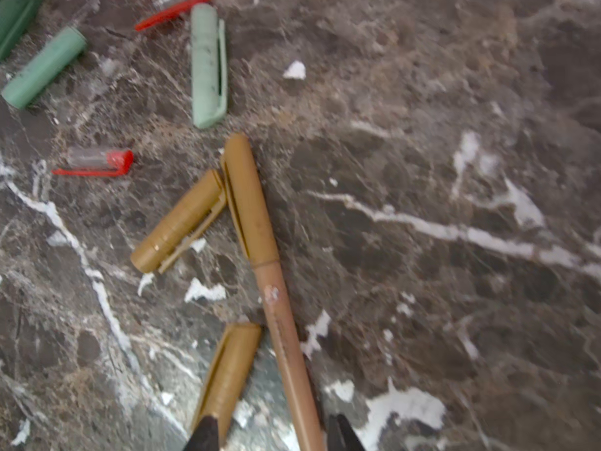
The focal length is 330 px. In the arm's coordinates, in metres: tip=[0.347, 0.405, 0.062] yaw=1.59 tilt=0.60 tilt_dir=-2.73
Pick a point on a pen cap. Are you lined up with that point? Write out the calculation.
Pen cap: at (232, 362)
Spot straight below the gripper: (297, 359)
Gap right in the picture ≈ -0.029 m
Gap up in the picture ≈ -0.003 m
Picture right, in the arm's axes = (cos(yaw), sin(yaw)) = (cos(1.59), sin(1.59)) = (-0.019, 1.000)
Picture up, in the arm's axes = (-sin(yaw), cos(yaw)) = (-1.000, -0.019)
Move = gap right · picture right + gap up · picture up = -0.029 · (-0.019, 1.000) + (-0.003) · (-1.000, -0.019) = (0.004, -0.029) m
Goal = tip + move = (0.347, 0.405) + (0.004, -0.029) = (0.351, 0.376) m
Distance to move = √(0.004² + (-0.029)²) = 0.029 m
Lined up (within 0.02 m)? 0.029 ≥ 0.02, so no
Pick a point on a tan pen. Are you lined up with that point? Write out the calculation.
Tan pen: at (242, 182)
Spot straight below the gripper: (297, 359)
Gap right in the picture ≈ -0.026 m
Gap up in the picture ≈ 0.071 m
Picture right, in the arm's axes = (cos(yaw), sin(yaw)) = (cos(1.59), sin(1.59)) = (-0.019, 1.000)
Picture up, in the arm's axes = (-sin(yaw), cos(yaw)) = (-1.000, -0.019)
Move = gap right · picture right + gap up · picture up = -0.026 · (-0.019, 1.000) + 0.071 · (-1.000, -0.019) = (-0.071, -0.027) m
Goal = tip + move = (0.347, 0.405) + (-0.071, -0.027) = (0.276, 0.378) m
Distance to move = √((-0.071)² + (-0.027)²) = 0.076 m
Lined up (within 0.02 m)? 0.076 ≥ 0.02, so no
